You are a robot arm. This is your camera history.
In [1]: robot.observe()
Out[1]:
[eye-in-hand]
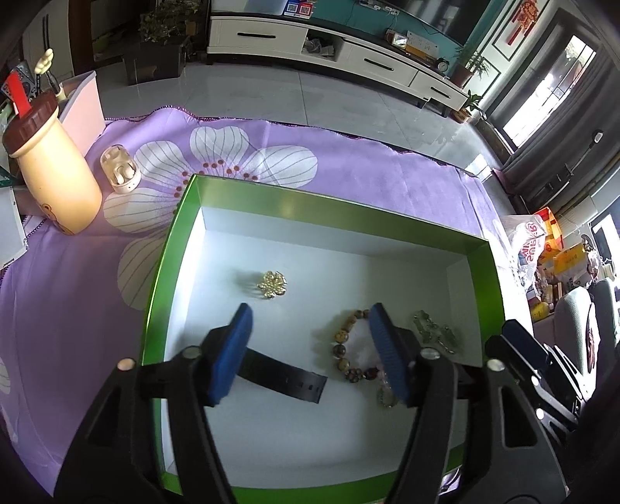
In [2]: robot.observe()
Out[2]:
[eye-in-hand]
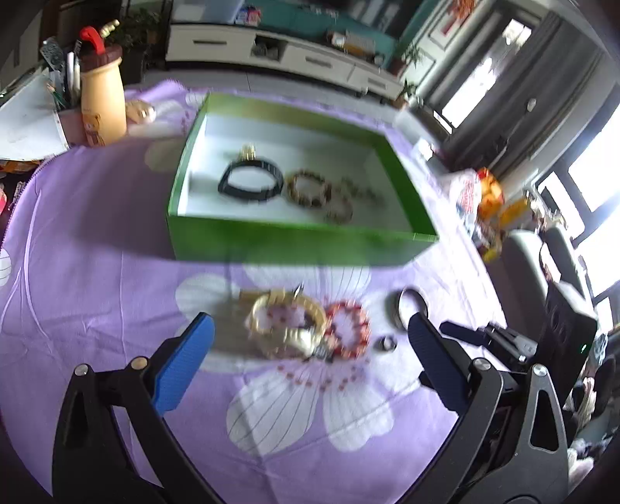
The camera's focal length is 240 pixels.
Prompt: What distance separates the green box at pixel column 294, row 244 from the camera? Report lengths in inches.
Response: Approximately 8.1 inches

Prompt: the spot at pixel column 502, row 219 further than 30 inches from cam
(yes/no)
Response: Yes

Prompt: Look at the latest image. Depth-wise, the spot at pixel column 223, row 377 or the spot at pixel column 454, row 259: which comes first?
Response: The spot at pixel column 223, row 377

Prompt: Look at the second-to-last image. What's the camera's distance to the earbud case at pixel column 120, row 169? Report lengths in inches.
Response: Approximately 7.2 inches

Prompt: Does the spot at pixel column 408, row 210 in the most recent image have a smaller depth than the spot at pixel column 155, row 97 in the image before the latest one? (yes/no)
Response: Yes

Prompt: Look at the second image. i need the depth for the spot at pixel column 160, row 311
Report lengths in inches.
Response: Approximately 6.8 inches

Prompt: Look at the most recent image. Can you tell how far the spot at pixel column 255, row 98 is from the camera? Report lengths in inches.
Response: Approximately 10.4 inches

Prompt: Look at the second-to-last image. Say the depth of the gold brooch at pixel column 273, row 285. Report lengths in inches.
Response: Approximately 7.3 inches

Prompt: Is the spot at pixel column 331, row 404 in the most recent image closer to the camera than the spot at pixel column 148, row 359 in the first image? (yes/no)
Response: No

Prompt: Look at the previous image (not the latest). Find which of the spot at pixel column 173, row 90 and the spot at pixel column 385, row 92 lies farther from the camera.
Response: The spot at pixel column 385, row 92

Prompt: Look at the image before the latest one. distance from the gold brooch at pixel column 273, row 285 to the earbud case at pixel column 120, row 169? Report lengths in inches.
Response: Approximately 8.1 inches

